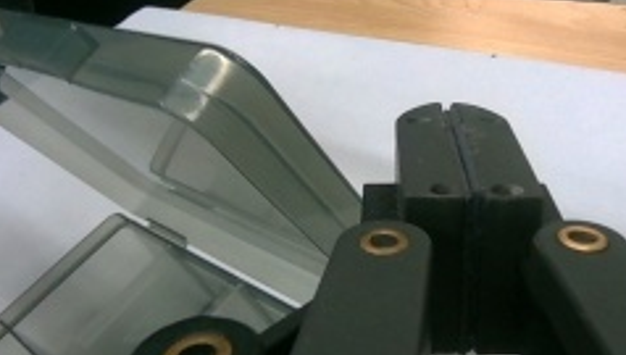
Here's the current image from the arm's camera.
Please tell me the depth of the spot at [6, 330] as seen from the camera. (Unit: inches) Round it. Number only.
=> 10
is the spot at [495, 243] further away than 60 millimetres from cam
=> Yes
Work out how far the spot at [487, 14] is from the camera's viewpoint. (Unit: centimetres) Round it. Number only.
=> 42
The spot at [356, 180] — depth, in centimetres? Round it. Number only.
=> 31
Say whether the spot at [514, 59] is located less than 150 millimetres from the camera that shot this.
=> No
